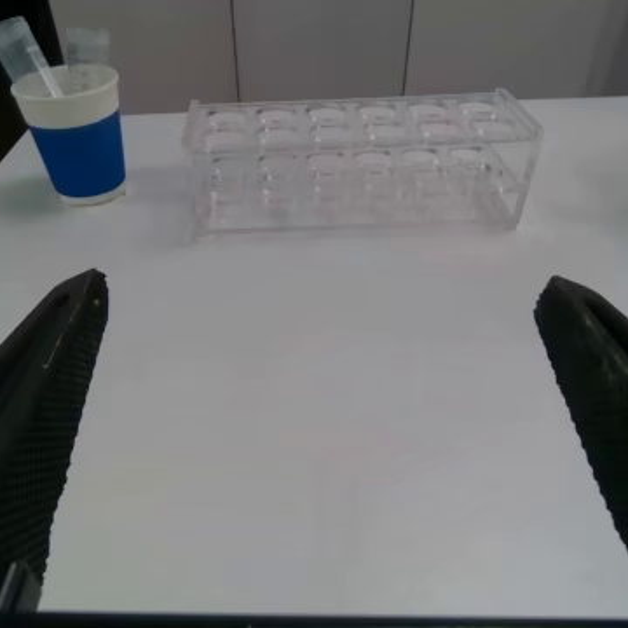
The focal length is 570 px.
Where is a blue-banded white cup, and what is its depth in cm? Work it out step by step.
Pixel: (75, 119)
Edge pixels: (33, 139), (120, 132)
Span in pixels = √((120 - 33)² + (139 - 132)²) = 87 px
Physical span ≈ 6.4 cm
Distance from the camera = focal length × physical span / span in pixels = 570 × 6.4 / 87 = 41.9 cm
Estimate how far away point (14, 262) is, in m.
0.403
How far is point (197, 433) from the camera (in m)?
0.283
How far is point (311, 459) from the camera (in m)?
0.269
